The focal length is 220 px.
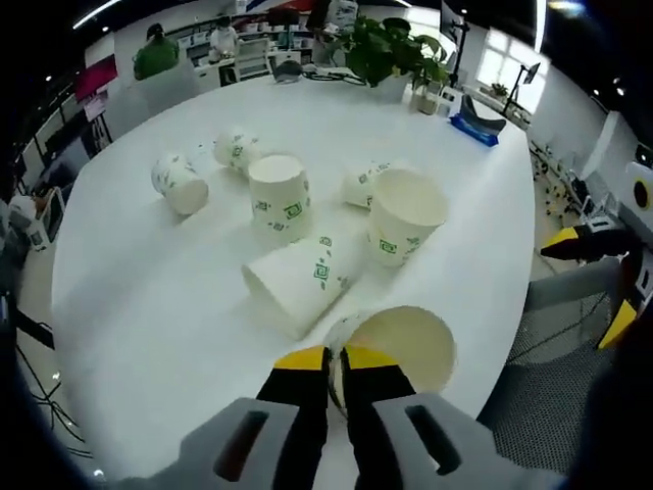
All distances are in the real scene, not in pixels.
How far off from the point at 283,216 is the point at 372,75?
0.622m

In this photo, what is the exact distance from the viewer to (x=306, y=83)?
2.209ft

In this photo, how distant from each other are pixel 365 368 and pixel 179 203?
27.1 cm

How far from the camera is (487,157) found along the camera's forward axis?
44.4 centimetres

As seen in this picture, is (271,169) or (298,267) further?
(271,169)

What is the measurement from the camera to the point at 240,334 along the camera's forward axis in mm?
176

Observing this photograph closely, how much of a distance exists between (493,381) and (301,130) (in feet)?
1.709

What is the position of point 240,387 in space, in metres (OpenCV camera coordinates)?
(-0.080, 0.125, 0.148)

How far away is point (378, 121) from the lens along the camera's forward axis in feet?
1.503

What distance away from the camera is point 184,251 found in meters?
0.218

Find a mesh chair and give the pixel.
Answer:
(542,409)

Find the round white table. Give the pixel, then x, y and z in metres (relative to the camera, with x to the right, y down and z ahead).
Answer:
[154,306], at (-0.199, 0.069, 0.175)

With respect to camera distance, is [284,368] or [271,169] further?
[271,169]

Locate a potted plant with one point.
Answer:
(382, 47)

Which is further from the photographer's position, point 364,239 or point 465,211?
point 465,211

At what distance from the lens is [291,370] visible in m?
0.085

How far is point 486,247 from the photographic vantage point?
259 millimetres

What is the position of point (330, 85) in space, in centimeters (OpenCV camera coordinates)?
(-0.6, -61.1, 66.3)

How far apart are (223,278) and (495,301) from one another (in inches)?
12.78

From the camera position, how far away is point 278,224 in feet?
0.671
